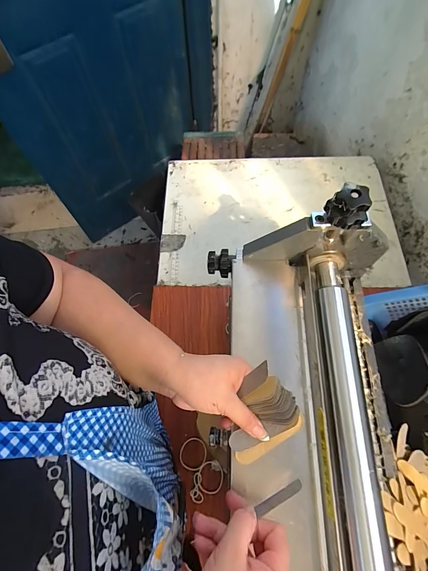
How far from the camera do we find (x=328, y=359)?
0.370 m

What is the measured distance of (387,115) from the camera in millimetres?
813

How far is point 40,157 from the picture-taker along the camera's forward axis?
113.0cm

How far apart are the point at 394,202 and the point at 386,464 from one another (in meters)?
0.676

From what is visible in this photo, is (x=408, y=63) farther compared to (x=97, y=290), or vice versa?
(x=408, y=63)

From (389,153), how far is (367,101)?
0.269m

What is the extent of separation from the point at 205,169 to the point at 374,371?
25.64 inches

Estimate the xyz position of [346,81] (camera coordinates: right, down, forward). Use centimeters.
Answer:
(45.3, -70.0, 100.1)

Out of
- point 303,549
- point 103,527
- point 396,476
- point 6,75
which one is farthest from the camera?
point 6,75

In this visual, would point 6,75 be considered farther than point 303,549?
Yes

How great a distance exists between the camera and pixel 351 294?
18.49 inches

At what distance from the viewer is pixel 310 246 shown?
41.1 cm

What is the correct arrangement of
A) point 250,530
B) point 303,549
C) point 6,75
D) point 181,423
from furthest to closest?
point 6,75 > point 181,423 > point 303,549 > point 250,530

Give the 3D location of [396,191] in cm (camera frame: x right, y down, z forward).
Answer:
(48.8, -25.4, 79.6)

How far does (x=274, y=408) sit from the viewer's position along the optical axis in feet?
0.996

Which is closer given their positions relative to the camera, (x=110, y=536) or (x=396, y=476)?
(x=110, y=536)

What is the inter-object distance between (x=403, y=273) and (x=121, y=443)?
676 mm

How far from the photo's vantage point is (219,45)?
1242mm

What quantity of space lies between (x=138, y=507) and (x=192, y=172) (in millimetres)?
770

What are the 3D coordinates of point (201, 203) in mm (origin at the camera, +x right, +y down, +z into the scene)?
(-34, -217, 767)

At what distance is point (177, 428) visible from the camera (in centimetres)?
54.7

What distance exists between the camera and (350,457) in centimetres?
32.4

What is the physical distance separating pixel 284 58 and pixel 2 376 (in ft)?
4.484
